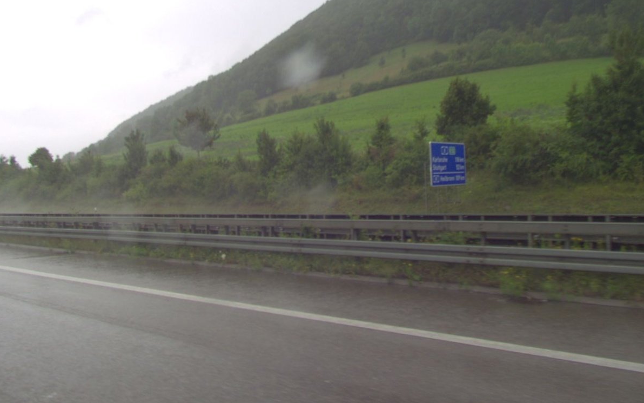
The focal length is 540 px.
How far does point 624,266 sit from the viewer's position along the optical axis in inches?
330

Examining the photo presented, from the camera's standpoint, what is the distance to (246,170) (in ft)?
165

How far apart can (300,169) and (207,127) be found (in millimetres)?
20700

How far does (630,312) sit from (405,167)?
2955cm

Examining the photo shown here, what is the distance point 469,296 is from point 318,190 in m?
32.5

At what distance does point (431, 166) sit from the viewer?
3862 cm

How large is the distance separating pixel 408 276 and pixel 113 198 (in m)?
57.6

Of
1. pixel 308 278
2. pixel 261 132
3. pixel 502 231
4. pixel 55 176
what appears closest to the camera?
pixel 502 231

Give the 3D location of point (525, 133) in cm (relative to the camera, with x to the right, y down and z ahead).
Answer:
(1204, -392, 3360)

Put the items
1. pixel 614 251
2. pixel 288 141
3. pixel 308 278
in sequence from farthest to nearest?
pixel 288 141 > pixel 308 278 > pixel 614 251

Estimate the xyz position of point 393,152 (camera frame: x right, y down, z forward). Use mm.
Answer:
(5101, -3473, 39959)

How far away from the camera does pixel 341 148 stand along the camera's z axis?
4263 cm

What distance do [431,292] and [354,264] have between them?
180 centimetres

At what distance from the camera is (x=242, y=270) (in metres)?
12.8

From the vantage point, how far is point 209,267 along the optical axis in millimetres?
13484

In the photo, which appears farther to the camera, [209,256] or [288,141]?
[288,141]

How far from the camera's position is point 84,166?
73059 millimetres

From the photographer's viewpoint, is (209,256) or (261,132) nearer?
(209,256)

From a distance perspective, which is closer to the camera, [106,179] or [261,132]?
[261,132]

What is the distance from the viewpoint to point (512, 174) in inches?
1319

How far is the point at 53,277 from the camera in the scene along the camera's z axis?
11.5 m

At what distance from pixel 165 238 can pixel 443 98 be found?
29.7m

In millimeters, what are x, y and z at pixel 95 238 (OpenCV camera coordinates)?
(-7374, 1162, 16915)
